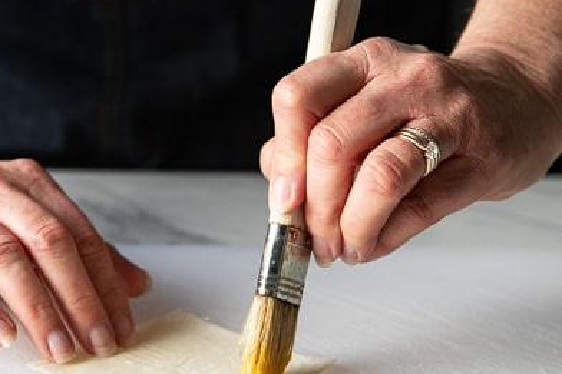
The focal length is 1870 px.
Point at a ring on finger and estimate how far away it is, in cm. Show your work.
Location: (423, 145)
Edges: (407, 126), (437, 165)
Apparent span = √((437 − 407)² + (165 − 126)²) = 49 px
Real span ≈ 1.9 cm
Distance from the camera = focal length × real span ÷ apparent span = 1870 × 1.9 ÷ 49 = 72.5 cm
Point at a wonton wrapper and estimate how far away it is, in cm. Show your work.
Location: (169, 364)
Edges: (32, 367), (330, 361)
Apparent span = √((330 − 32)² + (367 − 361)²) = 298 px
Real span ≈ 12.3 cm
Distance from the camera = focal length × real span ÷ apparent span = 1870 × 12.3 ÷ 298 = 77.2 cm
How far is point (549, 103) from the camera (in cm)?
79.5
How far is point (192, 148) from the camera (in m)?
1.117
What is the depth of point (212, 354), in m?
0.780
